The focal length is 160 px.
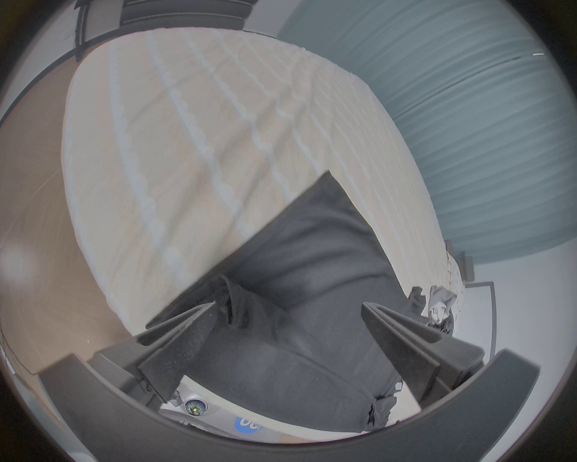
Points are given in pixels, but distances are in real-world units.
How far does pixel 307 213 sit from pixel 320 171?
0.088 metres

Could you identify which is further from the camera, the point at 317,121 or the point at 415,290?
the point at 415,290

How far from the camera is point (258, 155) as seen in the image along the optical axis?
0.186 meters

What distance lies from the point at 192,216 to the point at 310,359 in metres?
0.215

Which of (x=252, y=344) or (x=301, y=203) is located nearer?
(x=252, y=344)

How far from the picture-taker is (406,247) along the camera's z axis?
0.391m

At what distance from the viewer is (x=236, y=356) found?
12.4 cm

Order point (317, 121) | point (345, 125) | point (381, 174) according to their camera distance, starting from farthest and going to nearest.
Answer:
point (381, 174)
point (345, 125)
point (317, 121)

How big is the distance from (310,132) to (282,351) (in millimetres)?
332

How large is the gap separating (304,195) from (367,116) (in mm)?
575

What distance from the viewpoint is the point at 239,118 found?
18.0cm

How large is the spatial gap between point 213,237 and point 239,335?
0.098 metres

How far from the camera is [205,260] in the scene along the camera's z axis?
5.28 inches

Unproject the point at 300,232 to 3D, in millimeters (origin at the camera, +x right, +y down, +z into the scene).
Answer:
(15, 2, 193)

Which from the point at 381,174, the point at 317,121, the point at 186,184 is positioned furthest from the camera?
the point at 381,174

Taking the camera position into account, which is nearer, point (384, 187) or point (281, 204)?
point (281, 204)

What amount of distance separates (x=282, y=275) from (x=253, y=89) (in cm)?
29.8

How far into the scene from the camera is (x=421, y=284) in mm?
436

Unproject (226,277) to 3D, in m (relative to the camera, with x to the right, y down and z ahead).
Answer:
(-0.057, 0.043, 0.136)

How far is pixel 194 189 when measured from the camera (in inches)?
5.42

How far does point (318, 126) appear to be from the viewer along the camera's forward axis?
27.0 cm

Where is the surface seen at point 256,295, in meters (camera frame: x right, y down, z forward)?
(-0.031, 0.064, 0.148)

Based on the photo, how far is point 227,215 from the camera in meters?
0.153
